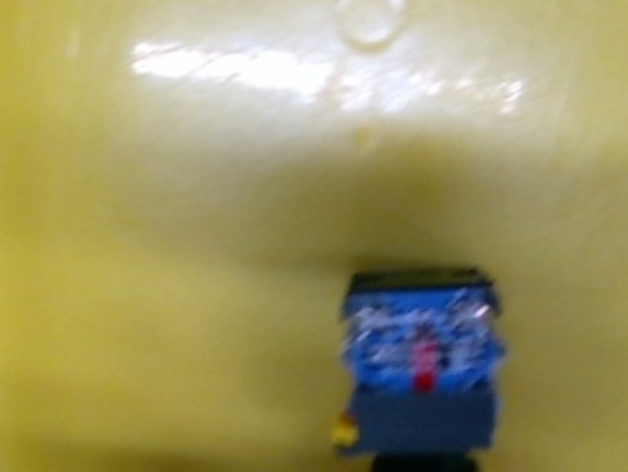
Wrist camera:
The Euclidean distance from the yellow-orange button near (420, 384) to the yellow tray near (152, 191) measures 84 mm.
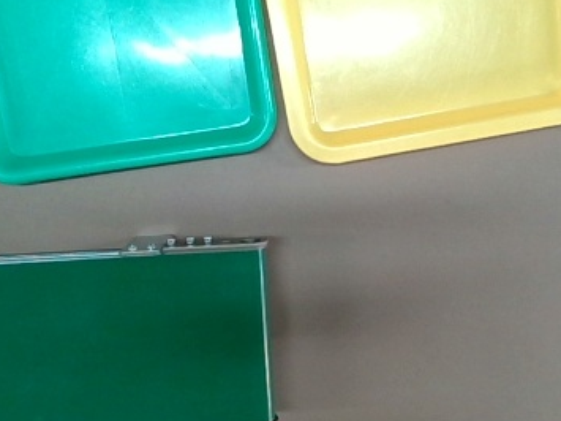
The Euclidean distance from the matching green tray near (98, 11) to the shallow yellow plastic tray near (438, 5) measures 279 mm.
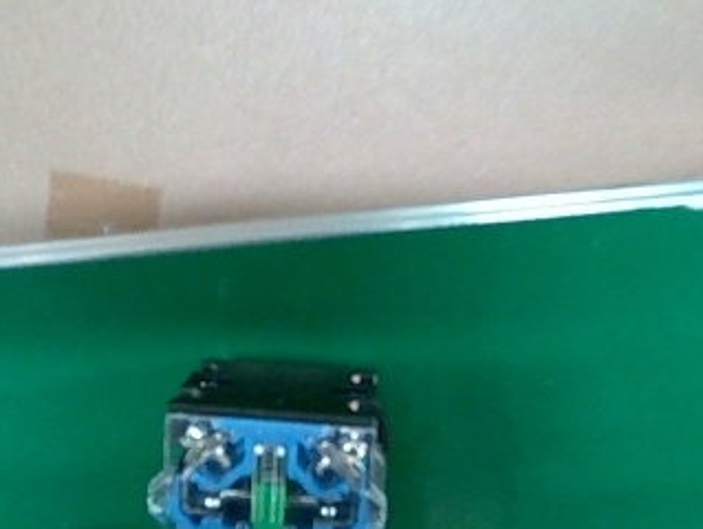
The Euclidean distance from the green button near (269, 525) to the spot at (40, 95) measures 137 mm.
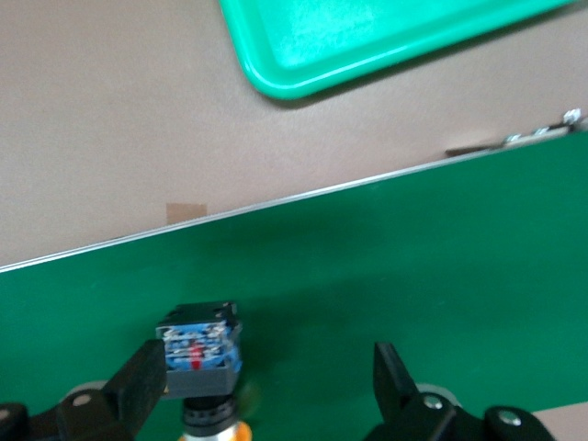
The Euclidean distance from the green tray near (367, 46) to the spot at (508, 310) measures 177 mm.
